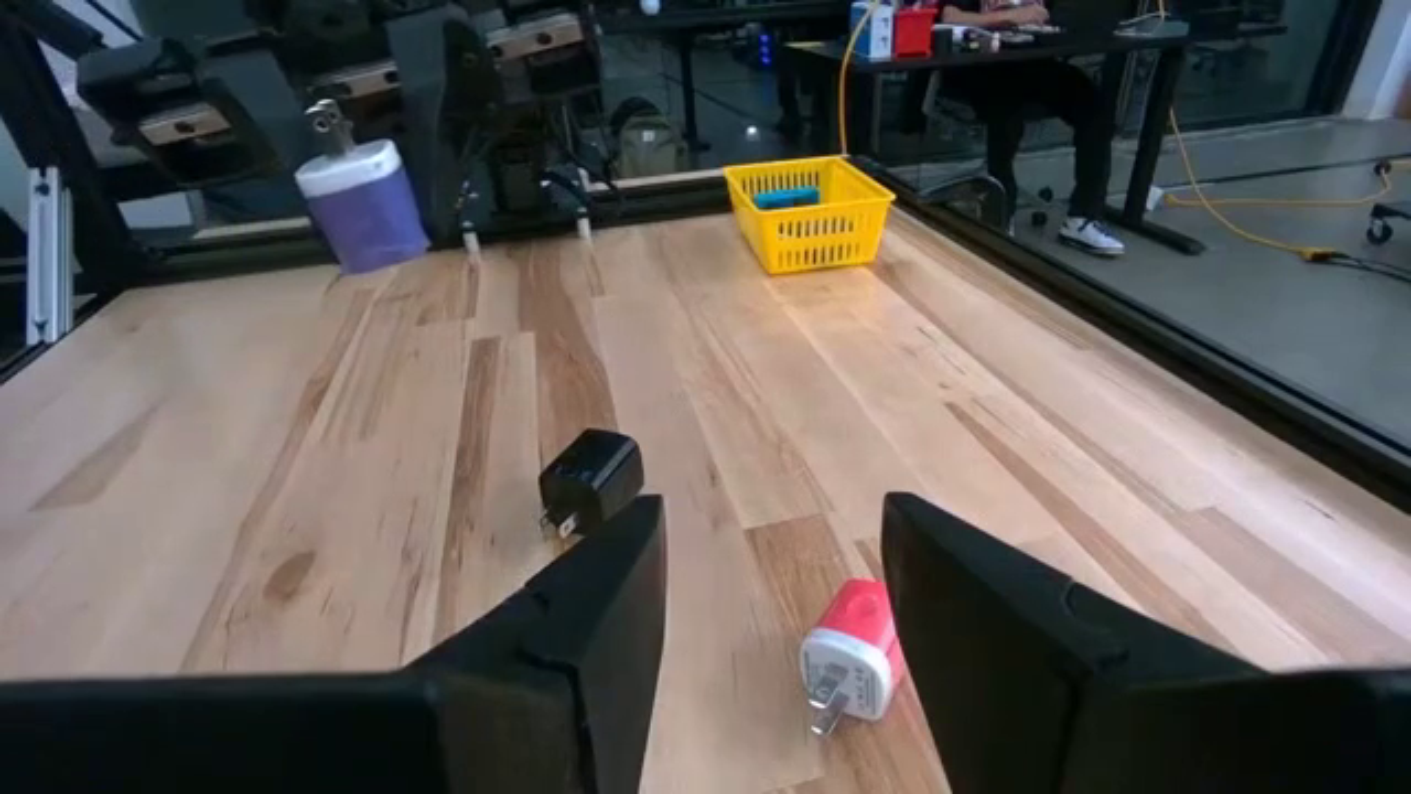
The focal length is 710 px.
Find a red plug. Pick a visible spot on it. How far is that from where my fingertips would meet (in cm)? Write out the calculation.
Where the fingertips would meet: pixel (785, 520), depth ~ 10.9 cm
Red plug: pixel (849, 649), depth ~ 22.1 cm
Forward = object depth - fingertip depth = 22.1 - 10.9 = 11.2 cm
Right of the fingertips ~ 3.1 cm
Down from the fingertips ~ 5.9 cm
Total distance = sqrt(forward**2 + right**2 + down**2) = sqrt(11.2**2 + 3.1**2 + 5.9**2) = 13.0 cm
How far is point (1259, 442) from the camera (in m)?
0.35
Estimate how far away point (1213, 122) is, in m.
4.69
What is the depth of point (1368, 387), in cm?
227.4
